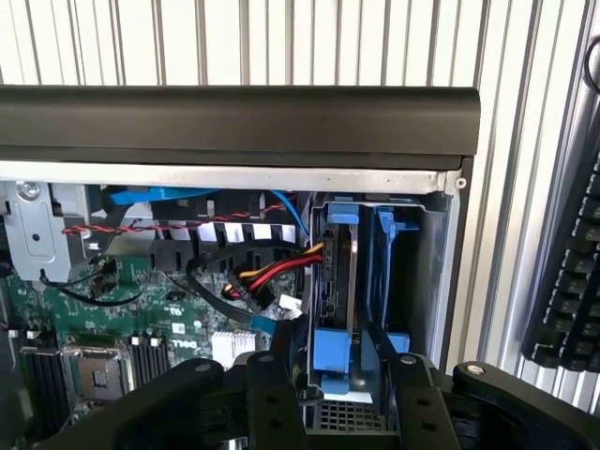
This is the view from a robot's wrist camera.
The actual distance between pixel (261, 80) and pixel (78, 316) is close to thirty-one centimetres.
The camera depth at pixel (178, 239) is twenty-eight centimetres.
In camera coordinates, pixel (384, 215) has a depth of twenty-one centimetres.
The segment joining pixel (178, 239) and pixel (97, 163) has a length of ten centimetres.
